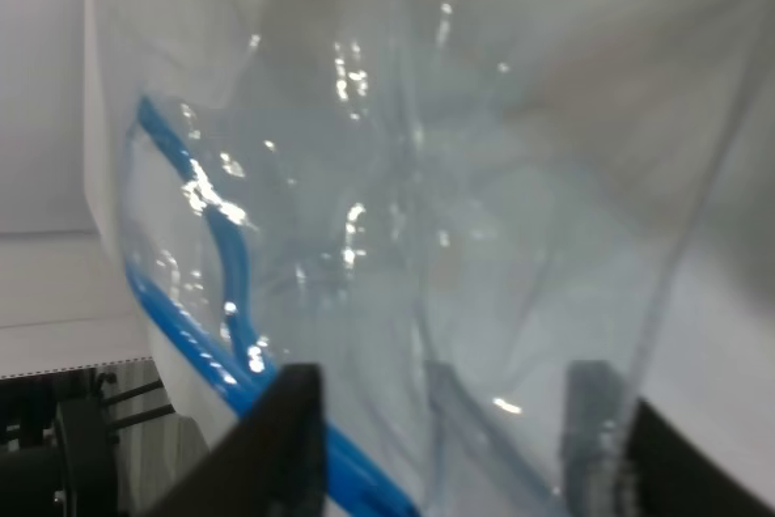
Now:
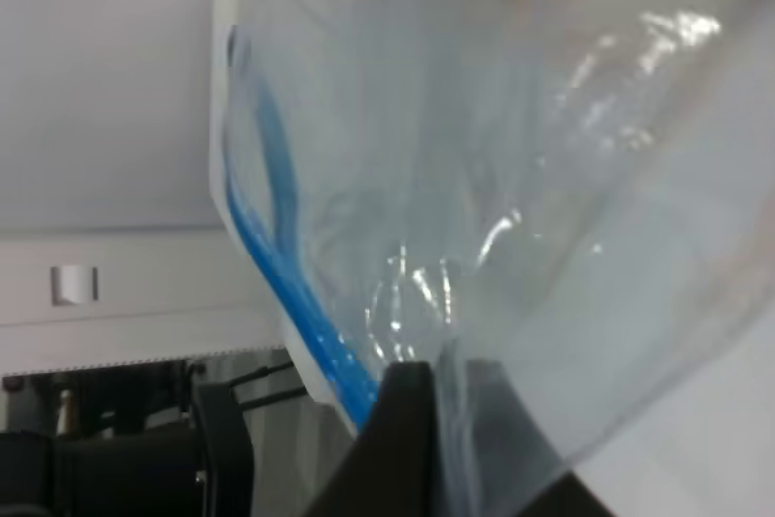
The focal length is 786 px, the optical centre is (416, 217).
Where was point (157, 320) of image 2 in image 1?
[44, 334]
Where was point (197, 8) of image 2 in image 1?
[69, 7]
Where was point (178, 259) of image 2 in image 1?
[66, 271]
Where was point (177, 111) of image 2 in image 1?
[50, 115]
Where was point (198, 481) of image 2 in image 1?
[56, 500]
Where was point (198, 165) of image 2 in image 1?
[74, 171]
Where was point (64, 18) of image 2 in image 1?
out of view
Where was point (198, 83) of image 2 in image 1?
[72, 85]
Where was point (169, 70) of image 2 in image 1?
[40, 71]
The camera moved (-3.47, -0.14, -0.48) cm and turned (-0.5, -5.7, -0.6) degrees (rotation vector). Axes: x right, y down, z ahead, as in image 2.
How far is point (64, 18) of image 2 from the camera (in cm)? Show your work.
Match in image 1: out of view, so can't triangulate
Estimated depth ≈ 80.2 cm
